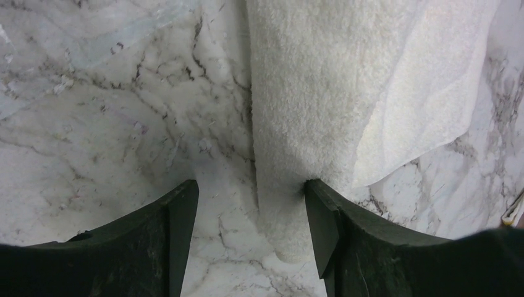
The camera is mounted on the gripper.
- the towel at [366, 66] horizontal side vs hand: right
